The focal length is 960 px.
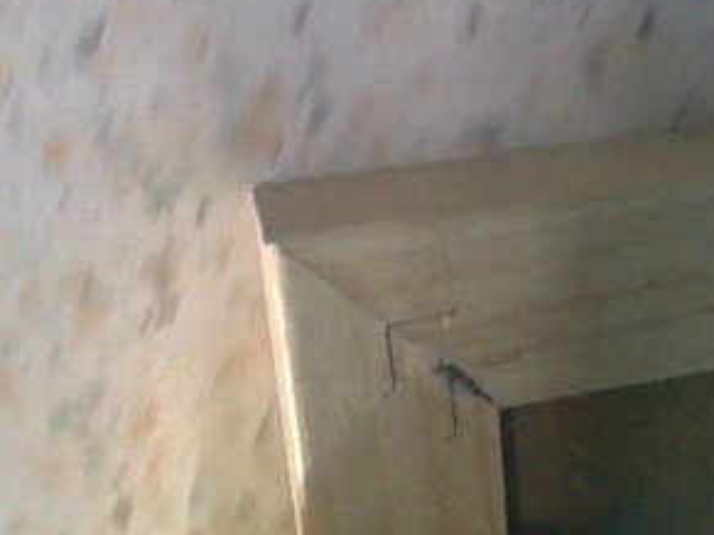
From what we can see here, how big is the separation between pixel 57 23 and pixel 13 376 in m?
0.037

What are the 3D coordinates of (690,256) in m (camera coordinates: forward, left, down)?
(0.085, -0.030, -0.001)

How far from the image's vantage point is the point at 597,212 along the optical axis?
0.274ft

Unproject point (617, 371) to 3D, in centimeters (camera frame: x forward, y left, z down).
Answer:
(8.7, -2.4, 0.9)

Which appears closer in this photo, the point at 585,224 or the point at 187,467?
the point at 585,224

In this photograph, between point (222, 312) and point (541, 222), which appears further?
point (222, 312)

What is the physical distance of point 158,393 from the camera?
105mm

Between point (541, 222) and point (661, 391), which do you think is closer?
point (541, 222)

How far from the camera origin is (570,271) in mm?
84

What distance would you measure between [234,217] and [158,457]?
0.028 m

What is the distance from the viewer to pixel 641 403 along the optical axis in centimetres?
11.0

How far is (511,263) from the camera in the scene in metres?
0.084

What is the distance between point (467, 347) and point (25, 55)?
5.1 cm

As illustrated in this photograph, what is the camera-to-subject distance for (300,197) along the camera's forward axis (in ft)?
0.309

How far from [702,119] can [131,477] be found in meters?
0.075

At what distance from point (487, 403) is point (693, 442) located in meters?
0.039

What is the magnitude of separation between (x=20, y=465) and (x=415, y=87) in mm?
58

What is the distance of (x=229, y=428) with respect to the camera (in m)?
0.107

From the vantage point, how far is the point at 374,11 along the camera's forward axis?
98 mm

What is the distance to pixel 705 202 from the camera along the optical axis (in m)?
0.085

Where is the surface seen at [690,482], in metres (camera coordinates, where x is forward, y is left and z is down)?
(0.113, -0.040, 0.026)
